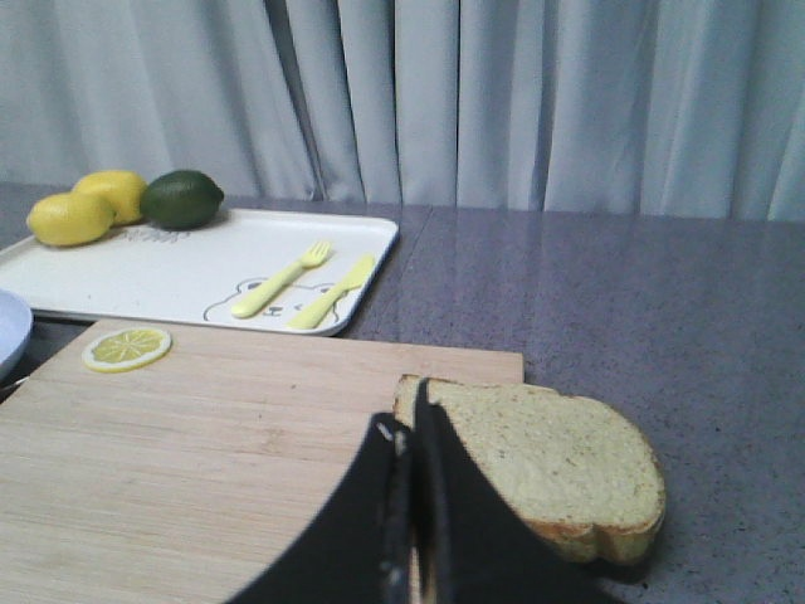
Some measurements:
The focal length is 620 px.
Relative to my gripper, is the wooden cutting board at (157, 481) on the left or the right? Left
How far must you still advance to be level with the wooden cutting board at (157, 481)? 17.6 cm
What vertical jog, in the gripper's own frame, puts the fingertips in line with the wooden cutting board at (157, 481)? 14.2 cm down
